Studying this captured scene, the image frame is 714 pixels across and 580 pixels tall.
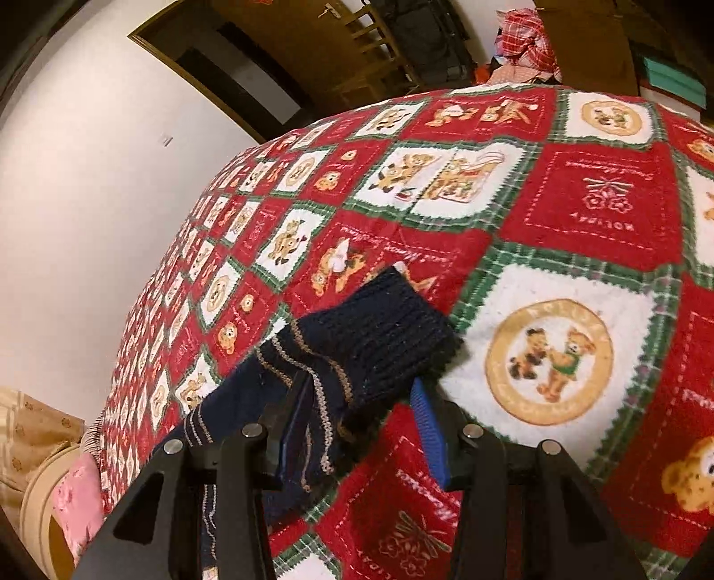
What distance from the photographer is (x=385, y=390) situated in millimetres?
124

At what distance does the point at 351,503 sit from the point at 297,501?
3.9cm

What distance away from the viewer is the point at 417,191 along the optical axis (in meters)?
0.18

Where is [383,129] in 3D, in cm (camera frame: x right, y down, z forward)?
(2.8, -20.7, 26.9)

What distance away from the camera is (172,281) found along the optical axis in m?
0.55

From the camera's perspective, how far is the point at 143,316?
74.8 centimetres

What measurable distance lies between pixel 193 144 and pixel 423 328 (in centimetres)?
215.8

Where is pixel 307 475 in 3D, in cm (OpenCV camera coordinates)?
(-2.8, 8.9, 12.5)

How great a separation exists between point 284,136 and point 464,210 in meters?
0.55

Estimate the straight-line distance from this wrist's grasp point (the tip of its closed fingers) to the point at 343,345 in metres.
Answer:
0.02

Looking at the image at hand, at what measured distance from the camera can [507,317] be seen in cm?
10.8

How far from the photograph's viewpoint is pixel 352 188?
239 mm

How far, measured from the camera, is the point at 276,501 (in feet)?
0.42

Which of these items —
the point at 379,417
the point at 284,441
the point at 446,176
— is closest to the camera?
the point at 284,441

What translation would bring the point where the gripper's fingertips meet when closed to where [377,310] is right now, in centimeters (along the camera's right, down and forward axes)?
(0.8, -3.5, 1.7)

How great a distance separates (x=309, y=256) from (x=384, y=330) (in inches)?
4.81

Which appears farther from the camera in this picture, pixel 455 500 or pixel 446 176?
pixel 446 176

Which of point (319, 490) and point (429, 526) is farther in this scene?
point (319, 490)

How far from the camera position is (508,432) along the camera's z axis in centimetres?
8.6

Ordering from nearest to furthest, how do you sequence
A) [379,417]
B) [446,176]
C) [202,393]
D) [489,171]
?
[379,417]
[489,171]
[446,176]
[202,393]

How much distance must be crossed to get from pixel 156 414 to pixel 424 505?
0.40 m

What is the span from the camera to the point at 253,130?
1.71 metres

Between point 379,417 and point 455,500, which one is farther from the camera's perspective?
point 379,417

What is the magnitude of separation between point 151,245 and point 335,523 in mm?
2053

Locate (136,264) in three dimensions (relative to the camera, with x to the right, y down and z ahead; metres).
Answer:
(-1.552, -0.296, 1.420)

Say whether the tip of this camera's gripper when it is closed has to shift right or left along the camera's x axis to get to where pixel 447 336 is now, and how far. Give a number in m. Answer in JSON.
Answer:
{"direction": "right", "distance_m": 0.038}

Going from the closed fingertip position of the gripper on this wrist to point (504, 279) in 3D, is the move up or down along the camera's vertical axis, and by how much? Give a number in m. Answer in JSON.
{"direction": "up", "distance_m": 0.050}
